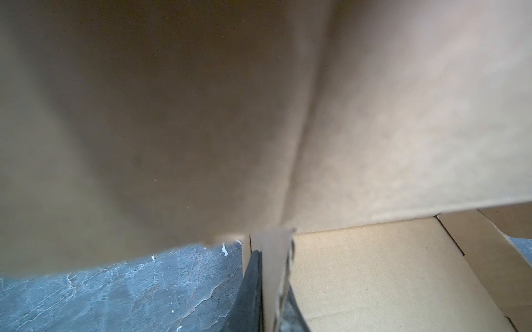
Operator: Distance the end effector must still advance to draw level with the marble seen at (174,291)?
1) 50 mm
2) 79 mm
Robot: 1
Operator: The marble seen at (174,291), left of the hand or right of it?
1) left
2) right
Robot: 1
